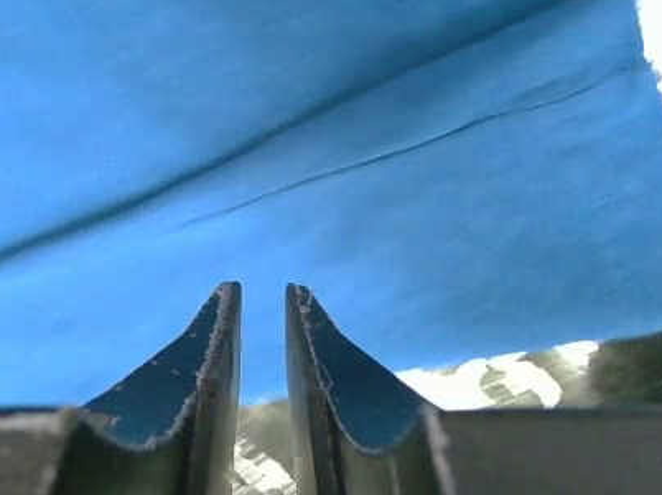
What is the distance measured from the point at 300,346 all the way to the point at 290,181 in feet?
0.28

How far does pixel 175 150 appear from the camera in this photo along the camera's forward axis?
0.605ft

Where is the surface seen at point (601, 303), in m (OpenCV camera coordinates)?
(0.077, 0.016, 0.193)

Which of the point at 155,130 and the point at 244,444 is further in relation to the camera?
the point at 244,444

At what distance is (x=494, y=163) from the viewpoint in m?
0.17

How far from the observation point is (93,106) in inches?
7.09

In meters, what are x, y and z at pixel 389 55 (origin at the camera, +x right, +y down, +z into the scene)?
(0.014, -0.047, 0.157)

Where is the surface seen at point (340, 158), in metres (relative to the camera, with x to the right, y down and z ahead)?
(0.002, -0.024, 0.177)

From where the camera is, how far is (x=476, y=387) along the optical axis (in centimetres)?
22.4

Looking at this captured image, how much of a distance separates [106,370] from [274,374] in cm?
7.1

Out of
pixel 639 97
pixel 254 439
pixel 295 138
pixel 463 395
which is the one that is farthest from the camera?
pixel 254 439

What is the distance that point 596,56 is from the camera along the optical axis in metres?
0.15

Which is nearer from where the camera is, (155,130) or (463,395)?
(155,130)

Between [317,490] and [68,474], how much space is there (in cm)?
3.7

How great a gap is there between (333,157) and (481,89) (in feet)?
0.14

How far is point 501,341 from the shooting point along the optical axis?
20.8cm

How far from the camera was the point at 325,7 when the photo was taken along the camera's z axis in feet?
0.50

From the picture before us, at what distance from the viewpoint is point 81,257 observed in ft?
0.72

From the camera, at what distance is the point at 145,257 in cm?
21.3

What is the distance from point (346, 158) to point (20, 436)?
0.15 metres

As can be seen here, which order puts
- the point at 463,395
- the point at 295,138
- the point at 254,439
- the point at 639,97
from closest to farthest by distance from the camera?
the point at 639,97 → the point at 295,138 → the point at 463,395 → the point at 254,439

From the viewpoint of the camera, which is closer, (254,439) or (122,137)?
(122,137)

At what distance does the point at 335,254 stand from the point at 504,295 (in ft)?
0.17
